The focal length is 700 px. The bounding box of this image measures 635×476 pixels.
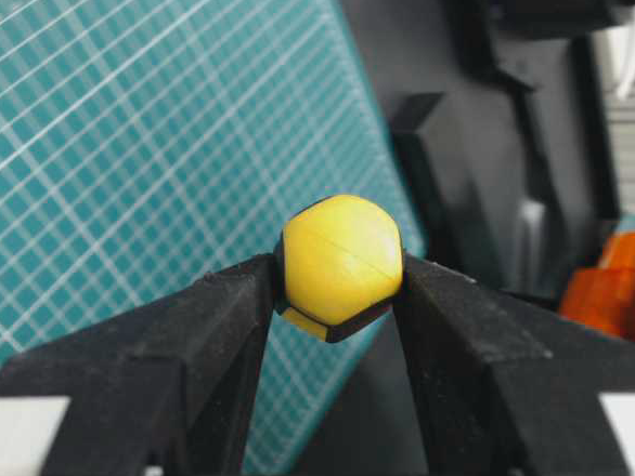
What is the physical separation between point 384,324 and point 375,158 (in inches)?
4.35

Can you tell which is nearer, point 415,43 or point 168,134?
point 168,134

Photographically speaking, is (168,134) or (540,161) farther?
(540,161)

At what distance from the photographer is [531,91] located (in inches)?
21.46

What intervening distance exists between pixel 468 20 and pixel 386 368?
9.35 inches

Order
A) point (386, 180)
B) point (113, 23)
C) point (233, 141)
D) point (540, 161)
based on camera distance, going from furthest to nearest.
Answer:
point (540, 161), point (386, 180), point (233, 141), point (113, 23)

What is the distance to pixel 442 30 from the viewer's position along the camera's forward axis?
44.7 cm

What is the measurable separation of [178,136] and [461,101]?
23.6cm

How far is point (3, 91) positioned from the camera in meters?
0.244

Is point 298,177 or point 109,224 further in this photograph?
point 298,177

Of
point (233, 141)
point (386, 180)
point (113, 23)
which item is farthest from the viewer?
point (386, 180)

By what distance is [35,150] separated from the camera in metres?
0.254

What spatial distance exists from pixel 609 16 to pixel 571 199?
0.825 feet

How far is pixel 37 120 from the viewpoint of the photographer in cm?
25.4

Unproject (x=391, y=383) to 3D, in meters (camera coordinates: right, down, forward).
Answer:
(0.050, 0.098, 0.471)

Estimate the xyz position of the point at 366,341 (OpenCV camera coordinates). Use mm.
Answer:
(31, 65, 441)

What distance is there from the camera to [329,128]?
14.82 inches

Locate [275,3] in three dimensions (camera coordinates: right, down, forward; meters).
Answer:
(-0.020, -0.110, 0.331)

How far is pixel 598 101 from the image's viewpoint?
0.660 metres

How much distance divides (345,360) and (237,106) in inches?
6.94

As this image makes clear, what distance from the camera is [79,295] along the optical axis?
10.87 inches

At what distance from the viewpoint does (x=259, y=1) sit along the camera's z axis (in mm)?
323

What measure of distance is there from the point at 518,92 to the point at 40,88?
0.389 metres
